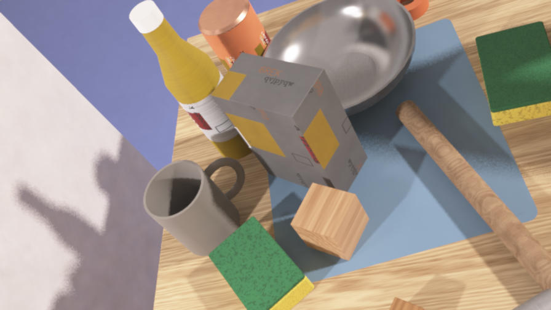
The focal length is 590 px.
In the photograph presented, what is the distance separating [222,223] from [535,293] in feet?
1.066

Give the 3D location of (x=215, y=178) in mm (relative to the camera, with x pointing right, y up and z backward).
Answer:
(-76, -29, -748)

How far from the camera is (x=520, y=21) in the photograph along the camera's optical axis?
696 millimetres

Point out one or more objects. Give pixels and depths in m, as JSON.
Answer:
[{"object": "box", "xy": [291, 121], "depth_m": 0.547}, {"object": "bottle", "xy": [189, 79], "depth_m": 0.642}, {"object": "sponge", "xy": [259, 269], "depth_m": 0.603}, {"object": "can", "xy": [232, 30], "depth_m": 0.737}]

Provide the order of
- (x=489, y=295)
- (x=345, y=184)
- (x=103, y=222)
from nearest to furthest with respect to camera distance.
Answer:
(x=489, y=295) → (x=345, y=184) → (x=103, y=222)

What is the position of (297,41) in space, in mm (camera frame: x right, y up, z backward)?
(30, 153, -793)

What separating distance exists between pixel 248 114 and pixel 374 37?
258 mm

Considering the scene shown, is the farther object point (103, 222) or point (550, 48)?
point (103, 222)

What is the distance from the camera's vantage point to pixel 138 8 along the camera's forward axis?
0.603m

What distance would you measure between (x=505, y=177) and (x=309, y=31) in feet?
1.103

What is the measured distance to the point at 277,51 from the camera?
2.563 ft

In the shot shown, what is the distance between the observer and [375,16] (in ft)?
2.499

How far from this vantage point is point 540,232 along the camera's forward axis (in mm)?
544

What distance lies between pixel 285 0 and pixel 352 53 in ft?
5.933

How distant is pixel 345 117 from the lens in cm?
61.1

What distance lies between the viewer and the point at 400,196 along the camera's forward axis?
0.625 metres

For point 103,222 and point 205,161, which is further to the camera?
point 103,222

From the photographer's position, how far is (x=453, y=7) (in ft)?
2.468
